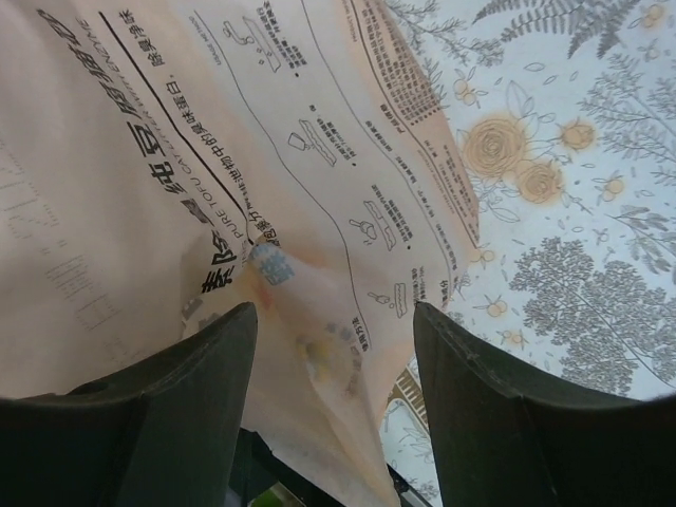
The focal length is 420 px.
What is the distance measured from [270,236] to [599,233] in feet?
0.825

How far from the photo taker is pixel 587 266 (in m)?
0.303

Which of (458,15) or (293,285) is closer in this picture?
(293,285)

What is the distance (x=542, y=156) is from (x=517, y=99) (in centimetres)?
4.3

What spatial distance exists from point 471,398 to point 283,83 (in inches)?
5.79

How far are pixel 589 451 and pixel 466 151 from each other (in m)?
0.268

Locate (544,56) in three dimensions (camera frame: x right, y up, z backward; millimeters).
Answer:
(137, 134, -273)

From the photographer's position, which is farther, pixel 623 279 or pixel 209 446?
pixel 623 279

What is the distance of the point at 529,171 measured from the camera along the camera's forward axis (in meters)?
0.291

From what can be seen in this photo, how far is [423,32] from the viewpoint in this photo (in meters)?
0.277

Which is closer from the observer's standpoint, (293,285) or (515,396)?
(515,396)

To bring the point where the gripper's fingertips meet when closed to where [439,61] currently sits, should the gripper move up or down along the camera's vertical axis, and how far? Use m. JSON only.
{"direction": "up", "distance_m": 0.153}

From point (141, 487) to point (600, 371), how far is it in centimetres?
35.2

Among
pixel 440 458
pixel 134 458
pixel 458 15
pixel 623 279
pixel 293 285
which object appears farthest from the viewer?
pixel 623 279

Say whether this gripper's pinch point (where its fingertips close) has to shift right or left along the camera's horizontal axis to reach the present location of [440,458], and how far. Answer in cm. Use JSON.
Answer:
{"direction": "right", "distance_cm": 2.9}

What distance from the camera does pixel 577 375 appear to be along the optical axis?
0.325 m

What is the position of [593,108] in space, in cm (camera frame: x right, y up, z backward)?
(17.2, 10.1, -27.7)

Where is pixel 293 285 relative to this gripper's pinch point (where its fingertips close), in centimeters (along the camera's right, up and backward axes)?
(-1.7, 0.8, -1.9)

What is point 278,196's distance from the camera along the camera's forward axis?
6.62 inches

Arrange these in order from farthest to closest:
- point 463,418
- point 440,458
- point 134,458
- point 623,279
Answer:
point 623,279 > point 440,458 > point 463,418 > point 134,458

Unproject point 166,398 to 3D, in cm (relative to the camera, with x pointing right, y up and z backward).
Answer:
(-3.1, -2.5, -7.3)

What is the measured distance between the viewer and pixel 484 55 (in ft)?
0.906

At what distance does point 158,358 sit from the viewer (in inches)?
3.64

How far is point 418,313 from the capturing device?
0.143 m

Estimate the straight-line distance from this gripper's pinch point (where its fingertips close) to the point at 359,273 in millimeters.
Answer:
34

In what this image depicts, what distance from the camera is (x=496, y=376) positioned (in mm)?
82
